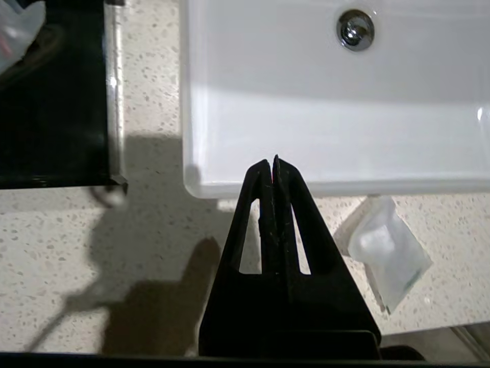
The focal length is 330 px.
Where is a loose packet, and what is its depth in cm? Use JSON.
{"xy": [389, 250], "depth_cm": 30.8}
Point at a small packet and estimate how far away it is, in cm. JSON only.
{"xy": [4, 30], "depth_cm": 22.5}
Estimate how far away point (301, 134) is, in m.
0.44
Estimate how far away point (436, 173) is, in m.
0.48
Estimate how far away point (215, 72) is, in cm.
40.7
